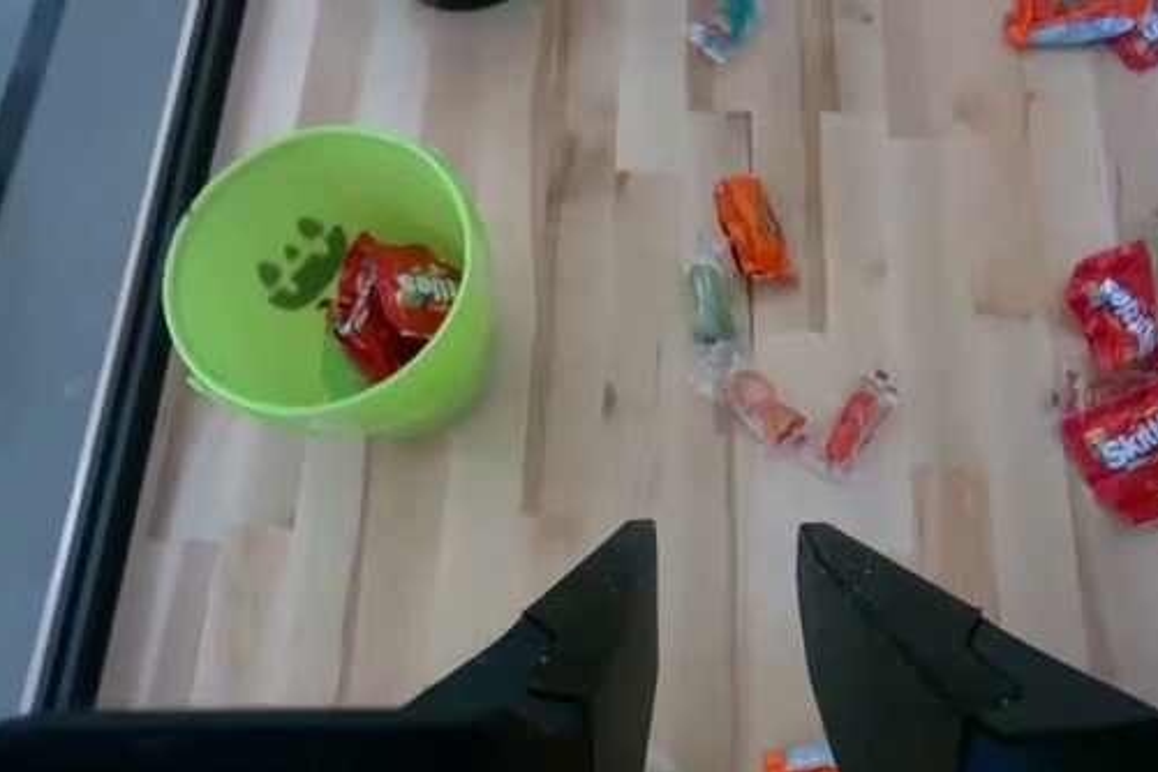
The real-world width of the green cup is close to 15.0 cm.
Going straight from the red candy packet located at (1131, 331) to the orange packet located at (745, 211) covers 23.0 cm.
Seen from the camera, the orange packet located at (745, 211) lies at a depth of 45.1 cm.
